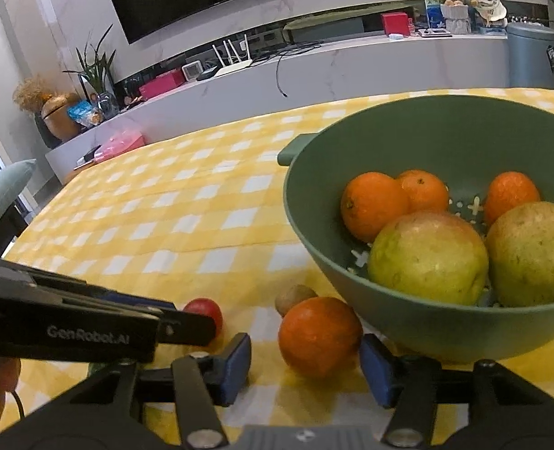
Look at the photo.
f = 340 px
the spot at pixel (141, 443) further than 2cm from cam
Yep.

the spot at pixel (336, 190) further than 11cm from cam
Yep.

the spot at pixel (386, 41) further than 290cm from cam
Nope.

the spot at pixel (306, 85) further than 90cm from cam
Yep.

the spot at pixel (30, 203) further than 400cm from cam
Nope.

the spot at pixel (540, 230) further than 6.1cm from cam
Yep.

